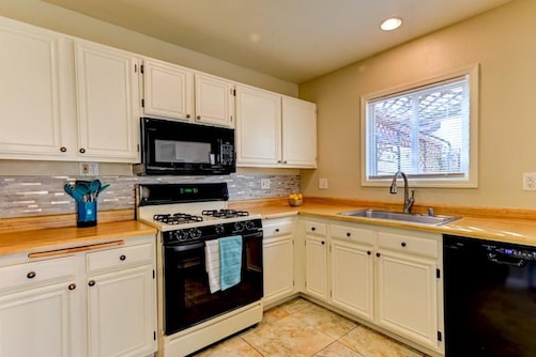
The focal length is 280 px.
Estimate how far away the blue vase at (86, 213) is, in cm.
195.2
